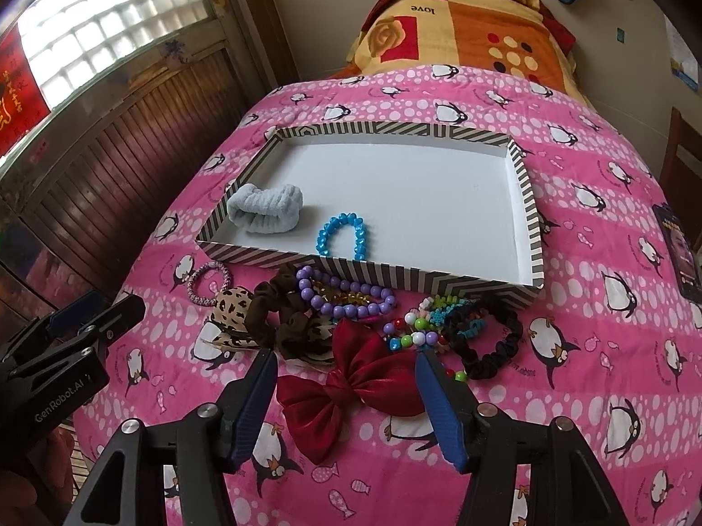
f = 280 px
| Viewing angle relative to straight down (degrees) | 36 |
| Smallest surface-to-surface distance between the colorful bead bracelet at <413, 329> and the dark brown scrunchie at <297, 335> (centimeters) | 4.1 |
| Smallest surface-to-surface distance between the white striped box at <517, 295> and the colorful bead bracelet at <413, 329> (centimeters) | 1.7 |
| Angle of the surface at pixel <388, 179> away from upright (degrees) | 90 |
